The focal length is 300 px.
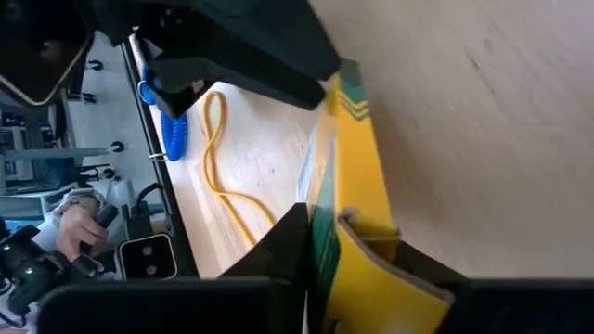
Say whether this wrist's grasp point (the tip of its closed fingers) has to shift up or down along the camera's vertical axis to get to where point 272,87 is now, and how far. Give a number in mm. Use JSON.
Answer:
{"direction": "up", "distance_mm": 52}

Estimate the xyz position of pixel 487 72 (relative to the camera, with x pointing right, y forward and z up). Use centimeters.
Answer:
(6.6, 10.3, 3.2)

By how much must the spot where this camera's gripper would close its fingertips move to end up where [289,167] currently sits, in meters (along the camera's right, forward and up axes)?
(-0.014, 0.070, 0.017)

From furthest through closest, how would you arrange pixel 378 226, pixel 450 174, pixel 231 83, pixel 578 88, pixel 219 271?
pixel 219 271
pixel 231 83
pixel 450 174
pixel 578 88
pixel 378 226

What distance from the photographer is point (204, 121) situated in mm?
242

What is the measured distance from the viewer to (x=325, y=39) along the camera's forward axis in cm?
10.9

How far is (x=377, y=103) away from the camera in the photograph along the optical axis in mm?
135

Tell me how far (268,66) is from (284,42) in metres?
0.027

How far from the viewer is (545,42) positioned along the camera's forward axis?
0.092 m

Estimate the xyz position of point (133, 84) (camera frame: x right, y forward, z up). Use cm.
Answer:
(-19.7, 36.5, 9.8)

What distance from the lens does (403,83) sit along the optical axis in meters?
0.125

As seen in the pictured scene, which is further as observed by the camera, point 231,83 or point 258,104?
point 258,104

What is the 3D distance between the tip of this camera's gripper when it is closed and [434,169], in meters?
0.048

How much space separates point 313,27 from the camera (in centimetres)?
10.7

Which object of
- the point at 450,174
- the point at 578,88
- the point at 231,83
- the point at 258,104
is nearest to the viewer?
the point at 578,88

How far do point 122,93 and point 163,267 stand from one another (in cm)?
317.4

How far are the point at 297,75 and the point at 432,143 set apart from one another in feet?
0.204

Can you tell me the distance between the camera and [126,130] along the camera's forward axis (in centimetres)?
288.0

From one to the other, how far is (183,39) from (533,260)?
0.529 feet

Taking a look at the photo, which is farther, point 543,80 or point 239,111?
point 239,111

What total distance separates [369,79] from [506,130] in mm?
58

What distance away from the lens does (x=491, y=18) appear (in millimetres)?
101

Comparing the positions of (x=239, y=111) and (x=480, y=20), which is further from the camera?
(x=239, y=111)

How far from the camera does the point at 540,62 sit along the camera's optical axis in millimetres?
93

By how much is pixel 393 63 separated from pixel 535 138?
5.9 centimetres

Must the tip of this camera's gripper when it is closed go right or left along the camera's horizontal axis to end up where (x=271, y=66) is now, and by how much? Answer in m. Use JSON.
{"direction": "left", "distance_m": 0.021}

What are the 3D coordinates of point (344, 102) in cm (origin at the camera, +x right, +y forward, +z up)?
(1.4, 8.7, 1.8)
